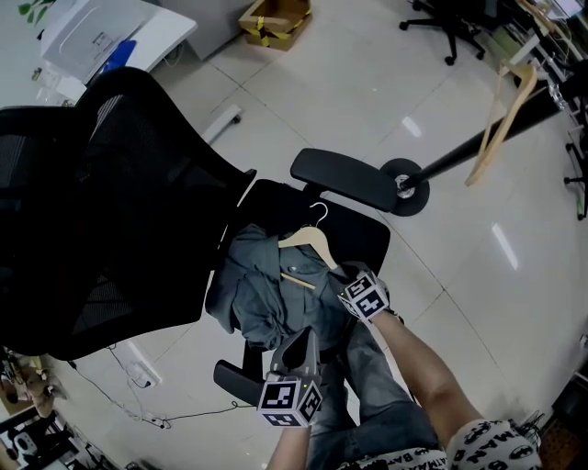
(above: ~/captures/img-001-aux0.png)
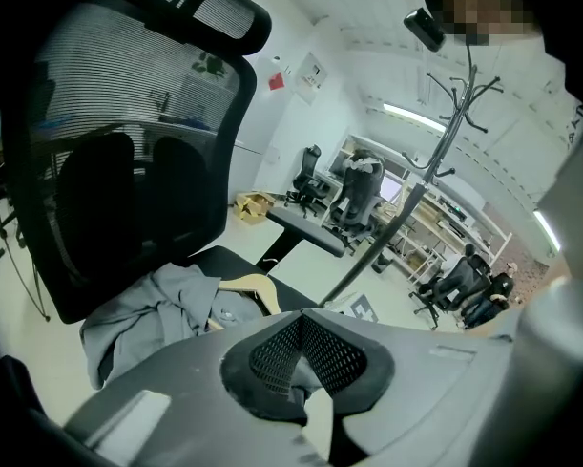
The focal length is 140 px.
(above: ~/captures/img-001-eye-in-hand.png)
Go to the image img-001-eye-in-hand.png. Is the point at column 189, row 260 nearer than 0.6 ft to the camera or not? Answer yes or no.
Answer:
no
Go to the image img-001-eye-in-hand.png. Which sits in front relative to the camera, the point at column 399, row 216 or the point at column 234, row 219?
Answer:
point at column 399, row 216
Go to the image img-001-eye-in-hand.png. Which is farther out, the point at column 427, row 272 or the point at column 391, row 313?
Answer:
point at column 427, row 272
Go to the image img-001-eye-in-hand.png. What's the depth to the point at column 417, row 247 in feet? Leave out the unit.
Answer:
7.0
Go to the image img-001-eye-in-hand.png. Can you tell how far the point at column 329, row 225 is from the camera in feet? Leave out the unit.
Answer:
7.2
